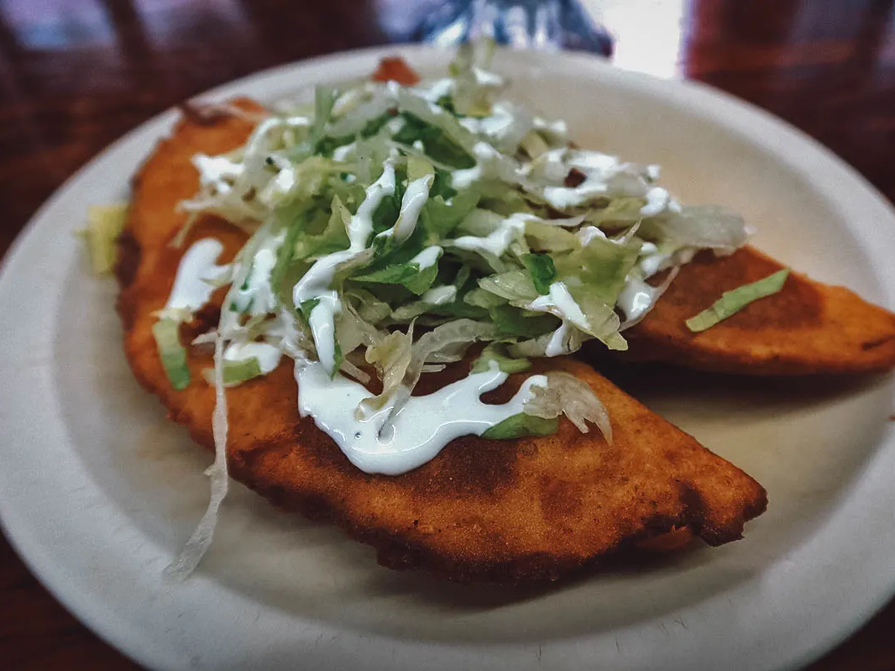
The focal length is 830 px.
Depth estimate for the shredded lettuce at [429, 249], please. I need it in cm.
18.2 centimetres
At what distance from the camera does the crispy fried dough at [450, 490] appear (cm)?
16.6 centimetres
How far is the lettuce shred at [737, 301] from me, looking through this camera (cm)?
19.6 centimetres
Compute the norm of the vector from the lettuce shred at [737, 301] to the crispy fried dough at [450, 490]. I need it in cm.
8.2 centimetres
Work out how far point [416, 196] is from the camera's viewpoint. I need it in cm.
18.0 centimetres
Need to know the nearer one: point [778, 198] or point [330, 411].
point [330, 411]
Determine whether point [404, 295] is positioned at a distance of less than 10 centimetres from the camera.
no
